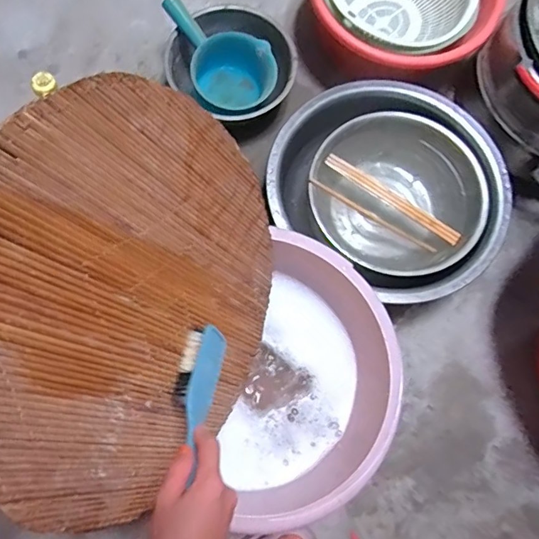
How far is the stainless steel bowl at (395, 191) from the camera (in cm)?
73.6
